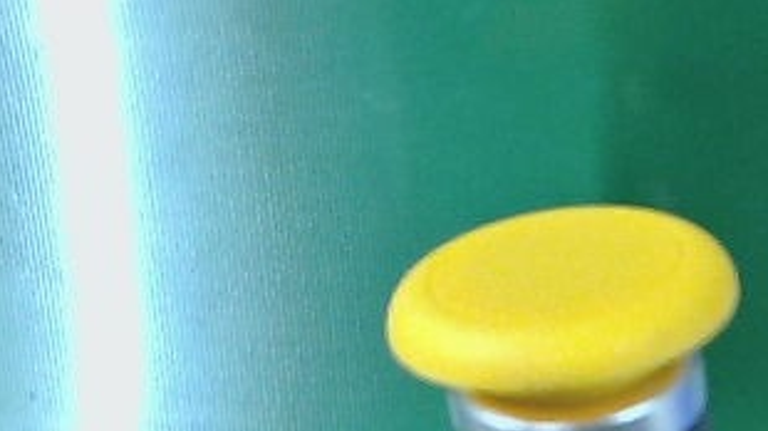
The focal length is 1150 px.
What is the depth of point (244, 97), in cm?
20.1
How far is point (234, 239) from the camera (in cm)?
20.7
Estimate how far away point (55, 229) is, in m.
0.209
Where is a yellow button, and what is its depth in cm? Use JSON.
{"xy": [558, 305], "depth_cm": 13.3}
